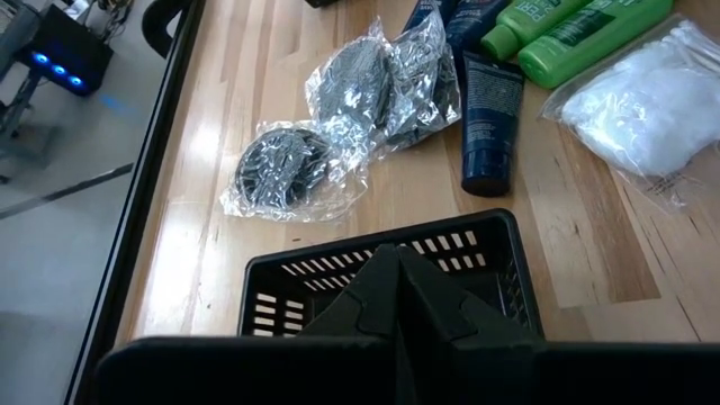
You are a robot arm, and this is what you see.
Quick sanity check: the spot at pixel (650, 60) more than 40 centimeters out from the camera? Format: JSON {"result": false}
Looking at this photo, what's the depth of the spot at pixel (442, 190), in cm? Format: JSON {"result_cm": 24.2}
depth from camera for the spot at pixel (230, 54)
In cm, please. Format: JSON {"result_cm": 45.4}
